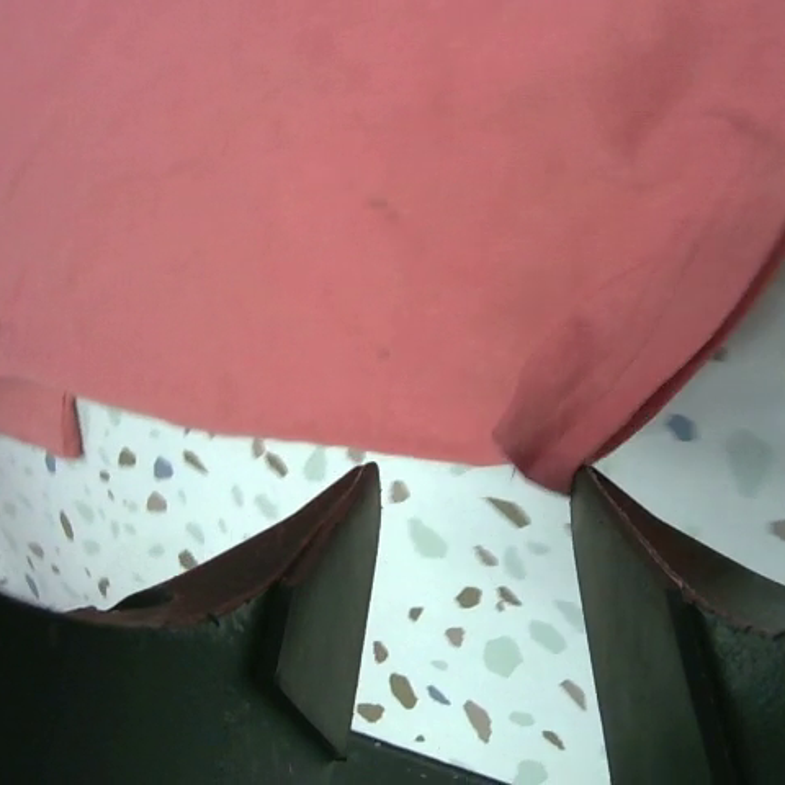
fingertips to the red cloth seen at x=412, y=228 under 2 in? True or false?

false

